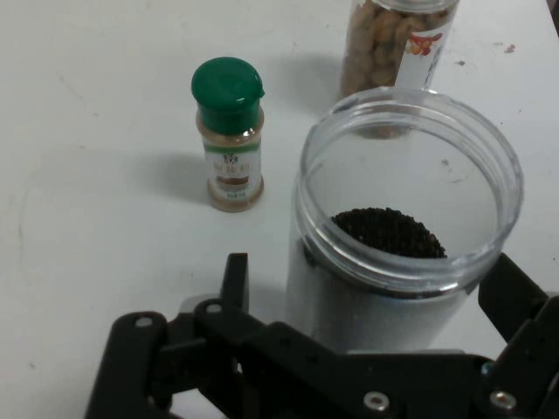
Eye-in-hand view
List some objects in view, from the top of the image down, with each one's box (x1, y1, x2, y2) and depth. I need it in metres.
1. jar of nuts: [341, 0, 459, 97]; 0.320 m
2. green-capped spice bottle: [191, 58, 264, 212]; 0.266 m

